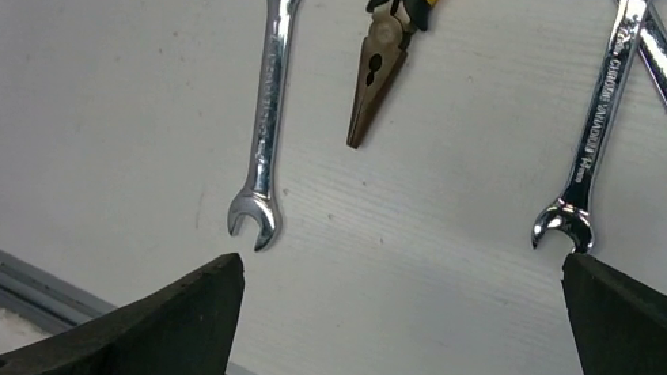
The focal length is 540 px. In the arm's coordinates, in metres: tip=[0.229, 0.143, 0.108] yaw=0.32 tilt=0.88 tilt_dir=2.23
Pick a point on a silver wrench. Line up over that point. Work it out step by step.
Silver wrench: pixel (273, 86)
Going straight down, the gripper lands at: (495, 223)
Gap right in the image ≈ -0.124 m
Gap up in the image ≈ 0.074 m
Image right, in the arm's axes = (cos(yaw), sin(yaw)) = (cos(0.32), sin(0.32)) = (0.949, 0.315)
Image up, in the arm's axes = (-sin(yaw), cos(yaw)) = (-0.315, 0.949)
Move = gap right × image right + gap up × image up = -0.124 × (0.949, 0.315) + 0.074 × (-0.315, 0.949) = (-0.141, 0.031) m
Goal = tip + move = (0.229, 0.143) + (-0.141, 0.031) = (0.088, 0.174) m
Distance to move = √((-0.141)² + 0.031²) = 0.144 m
Lined up to begin with (within 0.02 m)? 0.144 ≥ 0.02, so no
